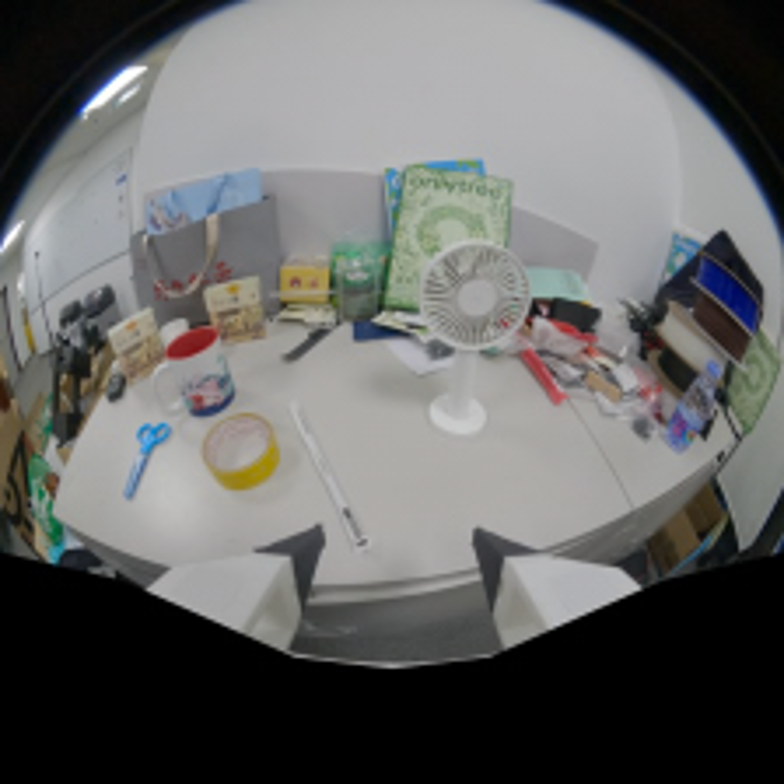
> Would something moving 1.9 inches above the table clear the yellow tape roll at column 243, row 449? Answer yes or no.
Yes.
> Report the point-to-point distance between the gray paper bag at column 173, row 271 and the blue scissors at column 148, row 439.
Around 12.3 inches.
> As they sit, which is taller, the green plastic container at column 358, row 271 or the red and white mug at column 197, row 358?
The green plastic container is taller.
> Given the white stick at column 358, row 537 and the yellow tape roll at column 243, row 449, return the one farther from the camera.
That's the yellow tape roll.
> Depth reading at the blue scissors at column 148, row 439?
It's roughly 12.0 inches from the lens.
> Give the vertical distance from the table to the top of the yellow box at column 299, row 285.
Its top is 4.0 inches up.
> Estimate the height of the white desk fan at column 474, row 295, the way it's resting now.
It's 8.0 inches tall.
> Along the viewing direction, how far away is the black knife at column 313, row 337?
Roughly 19.9 inches from the viewpoint.
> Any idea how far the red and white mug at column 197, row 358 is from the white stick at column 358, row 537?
Around 10.5 inches.
